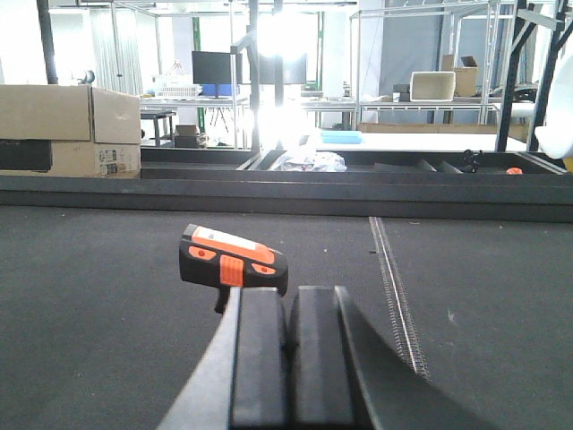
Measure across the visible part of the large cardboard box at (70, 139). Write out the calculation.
Real size: about 21.8 cm
Edges: (70, 86), (70, 176)
Size in pixels = 176 - 86 = 90 px
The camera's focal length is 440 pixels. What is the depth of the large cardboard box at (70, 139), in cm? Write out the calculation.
Depth = focal length * real size / size in pixels = 440 * 21.8 / 90 = 106.6 cm
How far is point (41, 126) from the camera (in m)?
1.089
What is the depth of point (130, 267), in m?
0.779
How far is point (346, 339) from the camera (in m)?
0.094
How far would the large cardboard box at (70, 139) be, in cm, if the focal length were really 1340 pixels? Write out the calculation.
Depth = focal length * real size / size in pixels = 1340 * 21.8 / 90 = 324.6 cm
